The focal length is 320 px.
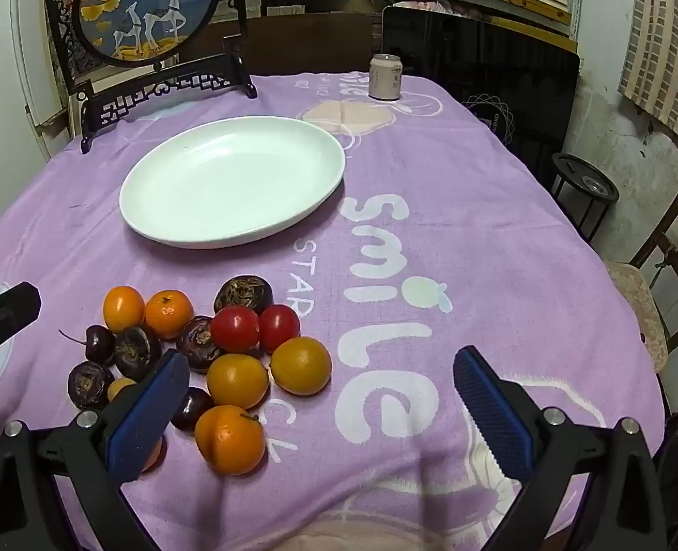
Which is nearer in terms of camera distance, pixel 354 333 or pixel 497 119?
pixel 354 333

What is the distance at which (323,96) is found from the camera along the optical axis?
0.55 metres

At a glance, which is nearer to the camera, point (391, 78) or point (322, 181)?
point (322, 181)

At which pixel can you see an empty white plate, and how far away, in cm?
(161, 221), 28.9 cm

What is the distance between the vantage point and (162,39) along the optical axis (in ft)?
1.40

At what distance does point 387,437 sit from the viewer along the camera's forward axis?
17.4 cm

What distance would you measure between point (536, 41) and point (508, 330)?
4.665ft

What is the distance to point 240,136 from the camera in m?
0.40

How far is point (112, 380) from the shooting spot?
173 millimetres

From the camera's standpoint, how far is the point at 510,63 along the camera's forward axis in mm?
974

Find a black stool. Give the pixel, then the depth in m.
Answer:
(585, 182), 0.971 m

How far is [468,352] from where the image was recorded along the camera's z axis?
0.10m

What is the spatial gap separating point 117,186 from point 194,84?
0.36 m

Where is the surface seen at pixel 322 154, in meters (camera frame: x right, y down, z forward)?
(-0.018, -0.141, 0.353)

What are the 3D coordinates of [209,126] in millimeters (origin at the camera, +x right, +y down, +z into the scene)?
(-181, -207, 383)

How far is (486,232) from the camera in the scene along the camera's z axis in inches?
11.60

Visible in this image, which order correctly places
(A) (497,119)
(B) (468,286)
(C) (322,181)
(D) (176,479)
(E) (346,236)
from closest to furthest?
(D) (176,479) < (B) (468,286) < (E) (346,236) < (C) (322,181) < (A) (497,119)

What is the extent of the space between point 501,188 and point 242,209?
30.3 centimetres

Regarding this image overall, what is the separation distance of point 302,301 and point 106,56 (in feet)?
2.06
